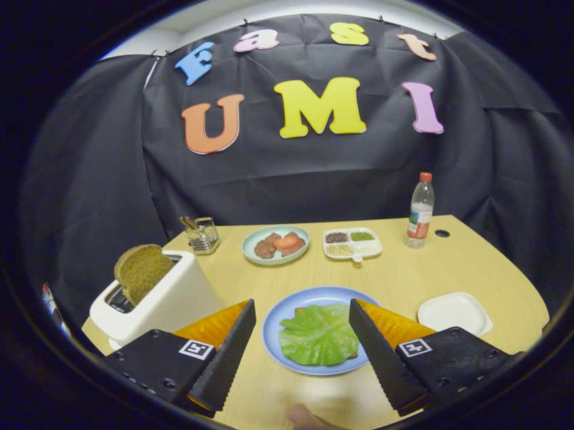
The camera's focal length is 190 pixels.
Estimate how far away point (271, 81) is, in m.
0.601
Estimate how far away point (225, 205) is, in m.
0.810
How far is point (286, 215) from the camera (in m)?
0.828
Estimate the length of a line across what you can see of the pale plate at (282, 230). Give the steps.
Actual size ≈ 20.2 cm
Edge pixels: (242, 250), (309, 239)
Size in the image = sqrt((309 - 242)^2 + (250 - 239)^2) = 68 px
